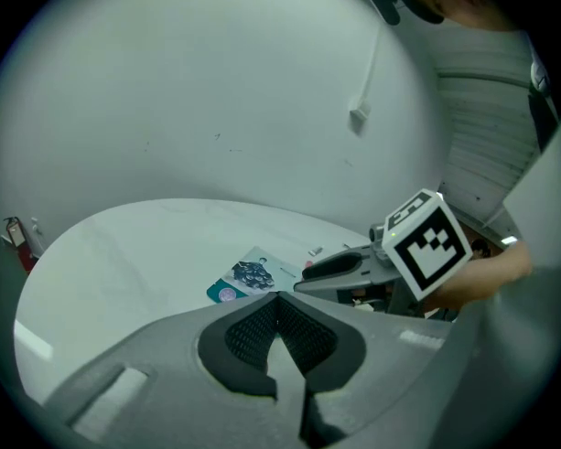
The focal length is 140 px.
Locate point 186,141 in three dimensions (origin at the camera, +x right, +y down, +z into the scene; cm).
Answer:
(-31.9, -28.3, 37.5)

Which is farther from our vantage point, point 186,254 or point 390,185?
point 390,185

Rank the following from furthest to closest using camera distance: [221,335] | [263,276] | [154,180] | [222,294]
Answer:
[154,180] > [263,276] > [222,294] > [221,335]

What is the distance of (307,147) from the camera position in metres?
0.524

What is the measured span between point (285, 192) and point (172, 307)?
1.778 ft

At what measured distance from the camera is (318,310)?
73 mm

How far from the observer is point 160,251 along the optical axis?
18.8 cm

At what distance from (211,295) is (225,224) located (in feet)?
0.690

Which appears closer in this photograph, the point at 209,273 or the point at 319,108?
the point at 209,273

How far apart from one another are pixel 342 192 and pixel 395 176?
1.700ft

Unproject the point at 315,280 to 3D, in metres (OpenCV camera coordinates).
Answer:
(0.044, 0.070, 0.163)

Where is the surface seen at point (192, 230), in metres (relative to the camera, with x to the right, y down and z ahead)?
(-0.191, 0.014, 0.272)

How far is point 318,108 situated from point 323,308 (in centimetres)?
66.1

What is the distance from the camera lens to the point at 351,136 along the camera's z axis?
55.5cm

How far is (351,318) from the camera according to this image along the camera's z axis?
2.39 inches

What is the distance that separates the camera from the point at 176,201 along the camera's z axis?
13.92 inches

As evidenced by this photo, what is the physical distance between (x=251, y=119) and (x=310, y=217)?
1.617ft

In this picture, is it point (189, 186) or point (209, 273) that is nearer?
point (209, 273)

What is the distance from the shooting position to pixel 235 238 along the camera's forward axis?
30.8cm

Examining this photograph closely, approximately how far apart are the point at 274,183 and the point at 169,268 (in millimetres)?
471

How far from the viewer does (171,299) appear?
0.135 metres

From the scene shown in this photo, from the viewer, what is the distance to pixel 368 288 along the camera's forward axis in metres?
0.123

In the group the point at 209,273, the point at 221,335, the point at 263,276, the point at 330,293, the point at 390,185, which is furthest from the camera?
the point at 390,185
